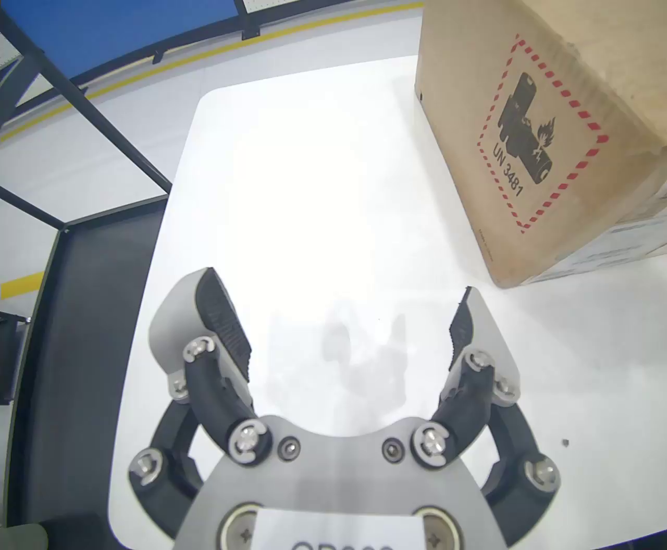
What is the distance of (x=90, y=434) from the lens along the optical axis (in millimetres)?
411

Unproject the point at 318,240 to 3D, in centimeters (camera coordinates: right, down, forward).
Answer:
(-2.3, -3.9, 27.5)

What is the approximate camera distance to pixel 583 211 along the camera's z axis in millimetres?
126

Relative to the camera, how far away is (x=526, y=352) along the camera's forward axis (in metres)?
0.206

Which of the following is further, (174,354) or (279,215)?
(279,215)

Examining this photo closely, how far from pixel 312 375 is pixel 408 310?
0.106 meters

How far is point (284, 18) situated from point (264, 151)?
7.045ft

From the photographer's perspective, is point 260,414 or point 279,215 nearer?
point 260,414

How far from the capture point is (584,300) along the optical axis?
21.4cm

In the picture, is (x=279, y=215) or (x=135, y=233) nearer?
(x=279, y=215)

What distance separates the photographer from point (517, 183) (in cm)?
17.3

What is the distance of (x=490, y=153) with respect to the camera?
19.8cm

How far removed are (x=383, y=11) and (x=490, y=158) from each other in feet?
7.336

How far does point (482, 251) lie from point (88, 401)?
710 mm

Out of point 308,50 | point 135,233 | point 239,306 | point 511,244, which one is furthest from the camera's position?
point 308,50

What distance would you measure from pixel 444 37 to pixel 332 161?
16.4 cm

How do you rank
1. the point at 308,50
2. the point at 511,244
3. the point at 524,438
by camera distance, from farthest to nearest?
the point at 308,50
the point at 511,244
the point at 524,438

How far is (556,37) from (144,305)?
16.04 inches

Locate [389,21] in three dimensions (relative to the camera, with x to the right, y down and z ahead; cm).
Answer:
(32.7, -169.5, 154.8)

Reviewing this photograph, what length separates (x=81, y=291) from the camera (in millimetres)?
561

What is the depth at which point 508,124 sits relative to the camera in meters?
0.168

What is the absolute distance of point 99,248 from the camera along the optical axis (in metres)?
0.599

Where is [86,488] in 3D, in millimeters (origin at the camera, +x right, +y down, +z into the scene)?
(-425, 357, 367)
